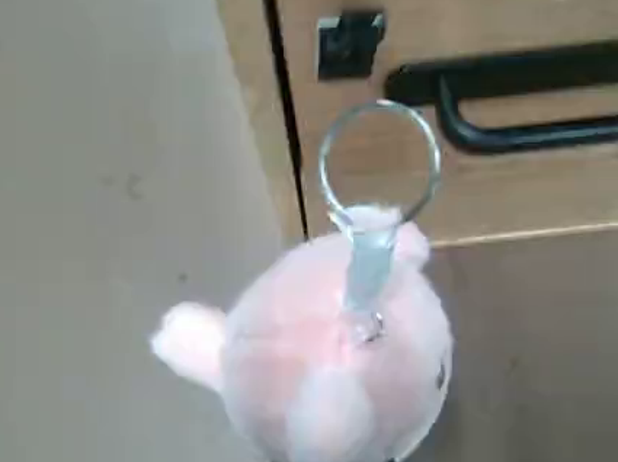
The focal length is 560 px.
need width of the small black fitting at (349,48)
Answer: 21 mm.
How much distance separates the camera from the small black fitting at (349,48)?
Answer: 196 mm.
